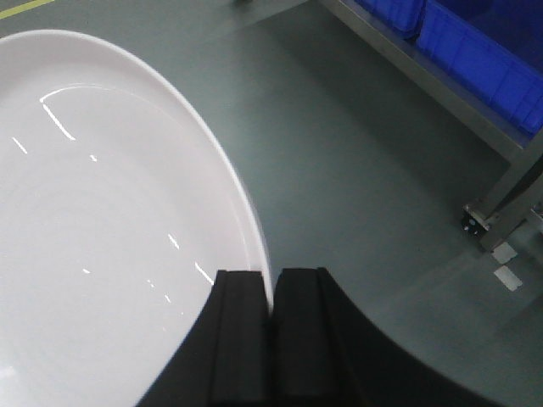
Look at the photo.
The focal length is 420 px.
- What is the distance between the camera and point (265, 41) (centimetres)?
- It's about 181.2cm away.
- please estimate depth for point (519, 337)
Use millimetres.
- The camera is 1101mm from point (519, 337).
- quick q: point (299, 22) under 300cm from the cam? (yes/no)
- yes
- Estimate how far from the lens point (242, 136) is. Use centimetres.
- The depth is 149.5cm.
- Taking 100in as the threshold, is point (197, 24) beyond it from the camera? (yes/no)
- no
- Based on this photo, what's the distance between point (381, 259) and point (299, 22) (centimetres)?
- Roughly 117.6cm.
